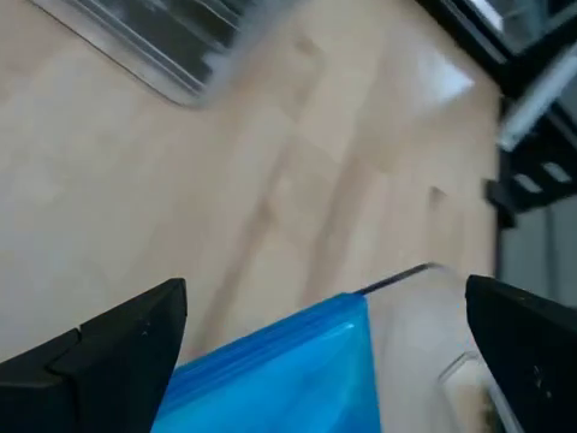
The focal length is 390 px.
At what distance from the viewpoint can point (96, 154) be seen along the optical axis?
194mm

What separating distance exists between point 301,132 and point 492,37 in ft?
1.09

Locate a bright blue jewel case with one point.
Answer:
(284, 368)

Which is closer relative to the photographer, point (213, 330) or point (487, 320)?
point (487, 320)

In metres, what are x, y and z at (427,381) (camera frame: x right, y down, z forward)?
(0.097, 0.116, 0.270)

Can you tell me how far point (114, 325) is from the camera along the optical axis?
0.07 m

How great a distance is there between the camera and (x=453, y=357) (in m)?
0.29

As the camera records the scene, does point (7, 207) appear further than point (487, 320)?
Yes

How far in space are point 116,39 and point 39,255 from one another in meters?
0.13

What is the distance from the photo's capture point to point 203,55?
247mm

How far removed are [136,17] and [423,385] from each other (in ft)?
0.98

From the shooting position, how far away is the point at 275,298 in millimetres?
226

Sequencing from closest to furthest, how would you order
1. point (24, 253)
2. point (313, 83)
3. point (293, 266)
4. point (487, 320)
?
1. point (487, 320)
2. point (24, 253)
3. point (293, 266)
4. point (313, 83)

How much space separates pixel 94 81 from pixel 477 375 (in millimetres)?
330

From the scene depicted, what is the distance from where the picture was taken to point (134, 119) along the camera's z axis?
21.0 centimetres

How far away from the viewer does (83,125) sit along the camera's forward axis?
0.638ft

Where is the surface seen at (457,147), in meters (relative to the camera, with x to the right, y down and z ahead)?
(0.164, -0.067, 0.379)

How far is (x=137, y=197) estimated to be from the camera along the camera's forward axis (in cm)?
19.9
